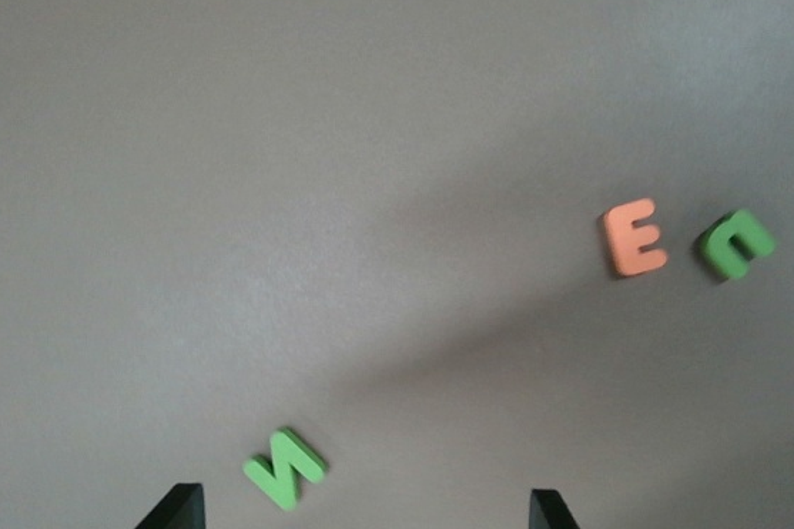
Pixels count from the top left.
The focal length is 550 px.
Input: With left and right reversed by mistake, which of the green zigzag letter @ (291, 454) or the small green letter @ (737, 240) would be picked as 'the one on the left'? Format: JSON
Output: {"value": "the small green letter"}
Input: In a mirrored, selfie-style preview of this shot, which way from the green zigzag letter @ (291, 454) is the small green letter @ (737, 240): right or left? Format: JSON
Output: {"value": "left"}
